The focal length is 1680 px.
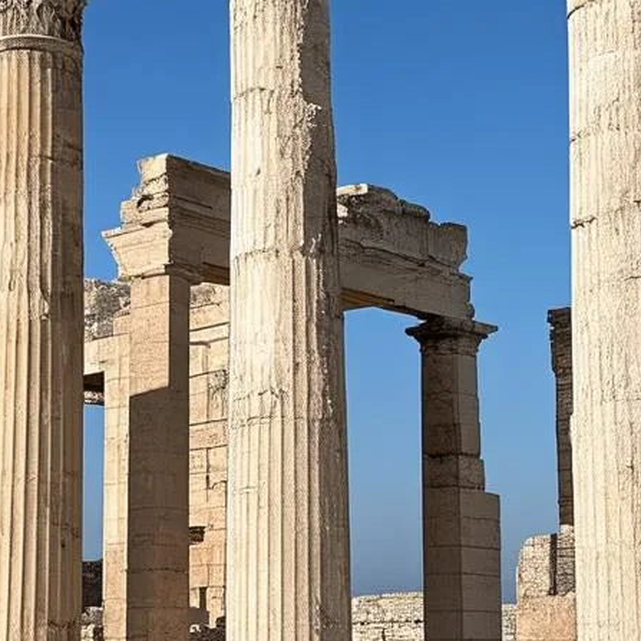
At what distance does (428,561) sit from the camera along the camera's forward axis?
23.4m

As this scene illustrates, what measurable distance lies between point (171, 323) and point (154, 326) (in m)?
0.21

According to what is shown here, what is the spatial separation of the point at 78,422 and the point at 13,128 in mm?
2364

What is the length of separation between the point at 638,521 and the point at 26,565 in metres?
4.53

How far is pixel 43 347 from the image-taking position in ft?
42.5

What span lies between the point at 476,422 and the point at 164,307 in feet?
20.2

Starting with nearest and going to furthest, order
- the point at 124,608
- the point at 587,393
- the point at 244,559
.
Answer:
the point at 244,559, the point at 587,393, the point at 124,608

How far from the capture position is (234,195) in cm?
1109

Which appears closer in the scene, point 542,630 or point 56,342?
point 56,342

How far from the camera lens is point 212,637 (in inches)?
913

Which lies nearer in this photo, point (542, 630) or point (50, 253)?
point (50, 253)

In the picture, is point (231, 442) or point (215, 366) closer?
point (231, 442)

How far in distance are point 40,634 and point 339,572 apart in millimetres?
3088

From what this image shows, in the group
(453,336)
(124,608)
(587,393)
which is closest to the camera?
(587,393)

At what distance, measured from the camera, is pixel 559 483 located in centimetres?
2770

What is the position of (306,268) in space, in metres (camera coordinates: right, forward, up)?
(-0.09, 10.72, 0.33)

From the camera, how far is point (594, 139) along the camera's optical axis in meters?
12.4

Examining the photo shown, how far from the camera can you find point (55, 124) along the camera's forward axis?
1339 cm

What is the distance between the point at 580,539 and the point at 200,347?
15.8 metres

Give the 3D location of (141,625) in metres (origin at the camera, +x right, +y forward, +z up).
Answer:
(-1.99, 18.49, -3.39)

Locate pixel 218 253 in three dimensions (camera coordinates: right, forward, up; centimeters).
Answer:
(-123, 2040, 81)

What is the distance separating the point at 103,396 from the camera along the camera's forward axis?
79.0 feet

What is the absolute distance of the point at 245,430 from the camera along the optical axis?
1054 cm
